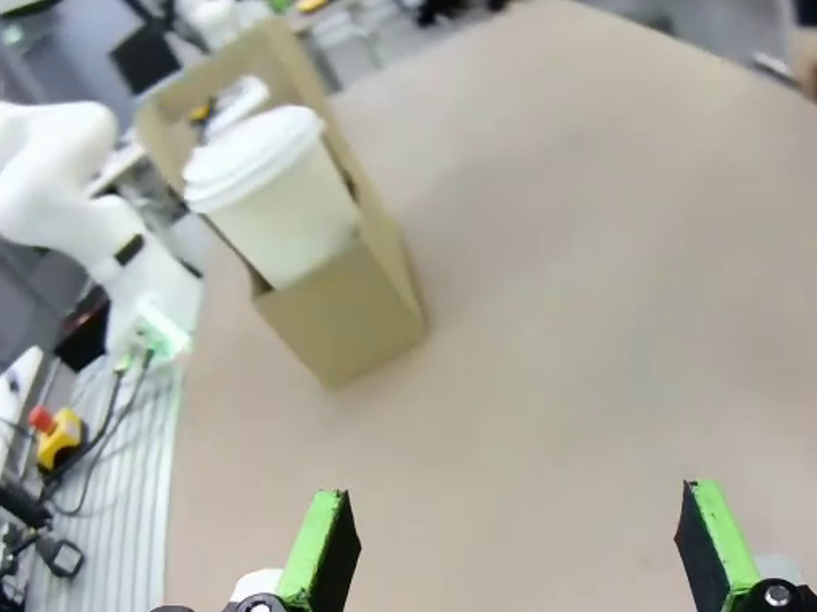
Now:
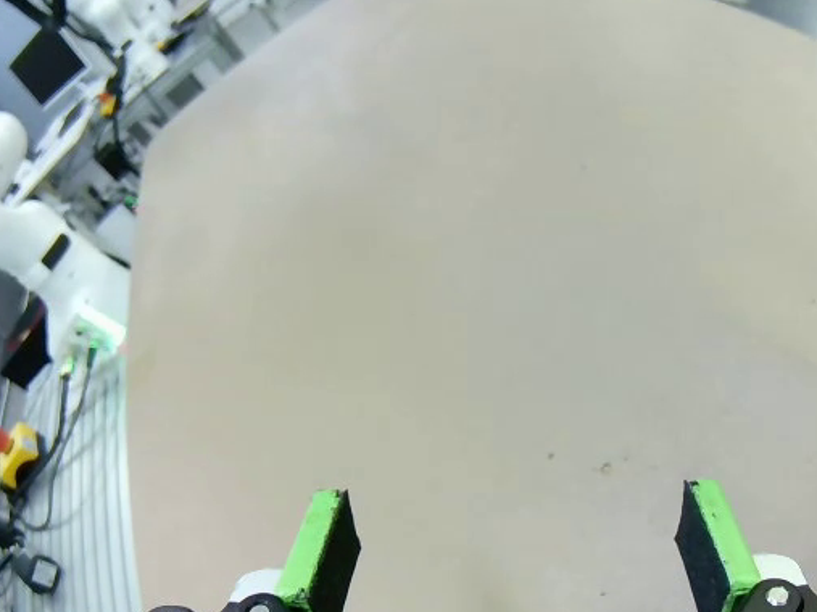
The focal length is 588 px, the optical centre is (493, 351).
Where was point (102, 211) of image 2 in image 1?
[180, 212]
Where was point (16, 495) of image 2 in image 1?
[51, 476]
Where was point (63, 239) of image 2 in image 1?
[139, 239]
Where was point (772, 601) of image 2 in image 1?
on the gripper
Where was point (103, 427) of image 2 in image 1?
[150, 428]
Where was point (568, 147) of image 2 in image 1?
[656, 232]
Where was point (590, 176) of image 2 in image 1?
[675, 265]
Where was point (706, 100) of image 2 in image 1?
[797, 200]
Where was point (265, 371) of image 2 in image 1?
[325, 411]
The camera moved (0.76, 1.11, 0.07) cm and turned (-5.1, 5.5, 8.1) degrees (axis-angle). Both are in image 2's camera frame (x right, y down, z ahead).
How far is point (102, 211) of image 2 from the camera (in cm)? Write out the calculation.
Same point in image 1: (180, 212)
Lens distortion: too large to triangulate
Estimated depth ≈ 200.0 cm
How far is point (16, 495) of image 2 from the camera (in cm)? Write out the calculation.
Same point in image 1: (51, 476)
Lens distortion: too large to triangulate
Estimated depth ≈ 69.2 cm
